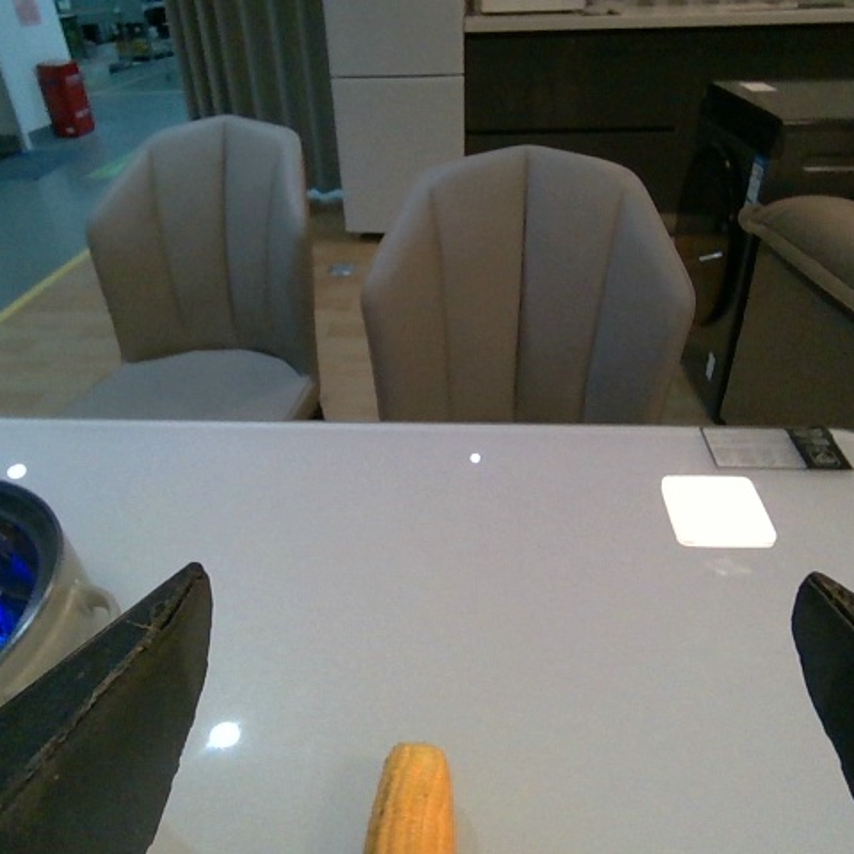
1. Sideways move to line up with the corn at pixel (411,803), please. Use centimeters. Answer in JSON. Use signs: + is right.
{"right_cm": -2.5}
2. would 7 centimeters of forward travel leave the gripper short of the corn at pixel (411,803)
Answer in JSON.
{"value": true}
